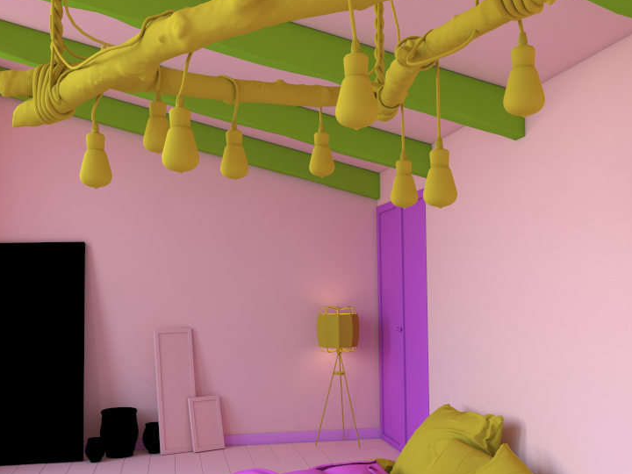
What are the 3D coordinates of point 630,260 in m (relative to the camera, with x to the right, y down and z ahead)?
(1.58, 0.12, 3.94)

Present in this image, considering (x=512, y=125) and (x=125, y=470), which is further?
(x=125, y=470)

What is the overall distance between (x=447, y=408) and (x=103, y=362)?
3.91 m

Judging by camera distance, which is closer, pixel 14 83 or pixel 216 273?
pixel 14 83

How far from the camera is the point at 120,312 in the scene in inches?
321

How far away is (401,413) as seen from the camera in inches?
306

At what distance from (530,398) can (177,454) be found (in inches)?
164

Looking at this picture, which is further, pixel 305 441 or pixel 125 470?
pixel 305 441

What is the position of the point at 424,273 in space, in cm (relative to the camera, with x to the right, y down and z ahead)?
(98, 33, 708)

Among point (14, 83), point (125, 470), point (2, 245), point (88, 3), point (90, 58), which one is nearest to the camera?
point (90, 58)

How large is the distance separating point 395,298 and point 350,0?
6367mm

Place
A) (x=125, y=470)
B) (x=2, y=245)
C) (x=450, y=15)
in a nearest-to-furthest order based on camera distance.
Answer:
1. (x=450, y=15)
2. (x=125, y=470)
3. (x=2, y=245)

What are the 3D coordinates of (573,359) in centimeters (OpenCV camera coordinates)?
(148, 70, 448)

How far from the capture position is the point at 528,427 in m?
5.02

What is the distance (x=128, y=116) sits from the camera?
8.16m

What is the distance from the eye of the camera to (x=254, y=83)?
2872mm

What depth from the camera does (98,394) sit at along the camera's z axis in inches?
317

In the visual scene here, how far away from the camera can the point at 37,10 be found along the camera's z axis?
19.2 ft

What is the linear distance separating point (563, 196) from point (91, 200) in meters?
5.21

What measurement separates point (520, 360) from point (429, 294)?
6.15ft

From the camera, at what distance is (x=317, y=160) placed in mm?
3061

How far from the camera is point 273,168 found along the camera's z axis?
841cm

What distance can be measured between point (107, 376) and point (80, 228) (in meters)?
1.57
